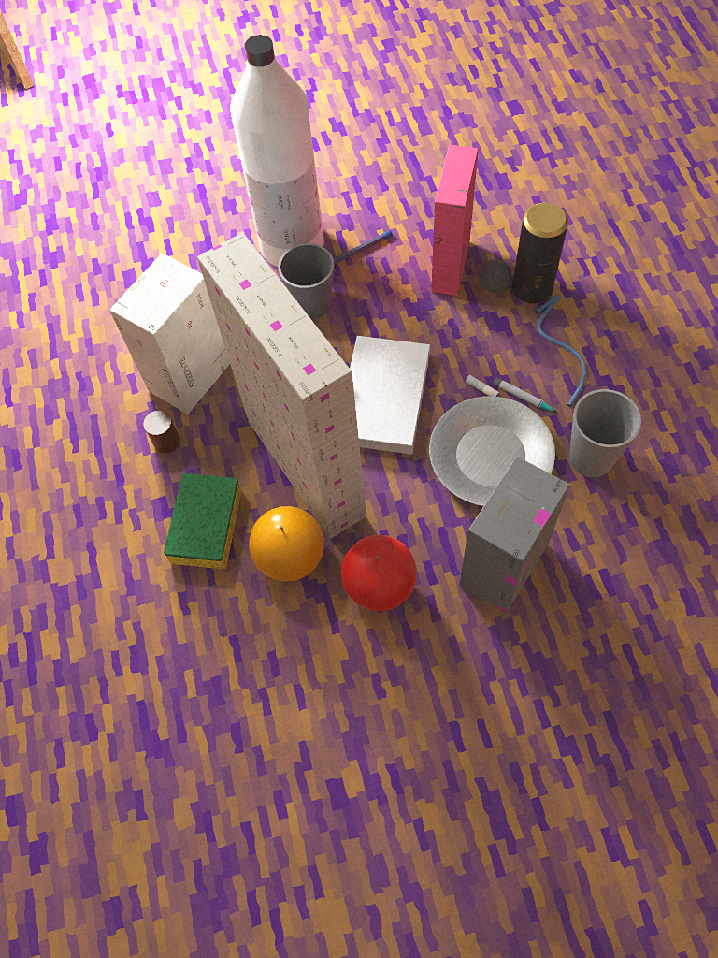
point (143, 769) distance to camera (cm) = 93.5
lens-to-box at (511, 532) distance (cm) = 86.2
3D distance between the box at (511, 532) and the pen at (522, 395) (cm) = 28.8
